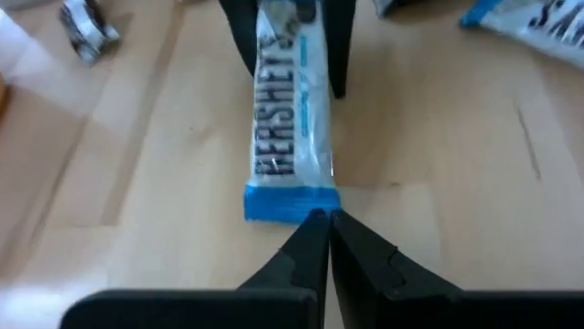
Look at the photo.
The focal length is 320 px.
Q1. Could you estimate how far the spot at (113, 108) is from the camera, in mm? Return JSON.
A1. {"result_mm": 181}

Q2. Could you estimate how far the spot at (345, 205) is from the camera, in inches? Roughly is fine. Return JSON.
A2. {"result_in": 5}

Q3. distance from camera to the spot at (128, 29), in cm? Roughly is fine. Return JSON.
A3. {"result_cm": 22}

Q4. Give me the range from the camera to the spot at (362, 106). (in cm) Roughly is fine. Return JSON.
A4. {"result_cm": 14}

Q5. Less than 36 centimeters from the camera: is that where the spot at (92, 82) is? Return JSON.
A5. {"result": true}

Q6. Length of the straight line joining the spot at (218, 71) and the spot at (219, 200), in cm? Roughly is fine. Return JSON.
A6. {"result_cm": 8}

